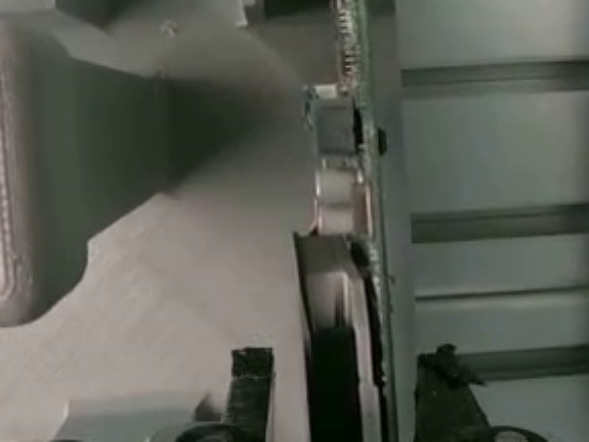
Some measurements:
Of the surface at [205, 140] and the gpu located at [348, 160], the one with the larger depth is the surface at [205, 140].
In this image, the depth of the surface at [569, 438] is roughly 0.229 metres.
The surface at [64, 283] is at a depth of 0.080 metres.
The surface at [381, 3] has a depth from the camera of 0.208 metres.
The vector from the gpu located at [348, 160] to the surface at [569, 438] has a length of 0.132 metres.
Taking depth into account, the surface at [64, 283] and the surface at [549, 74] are 0.170 metres apart.
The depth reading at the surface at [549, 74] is 0.215 metres.
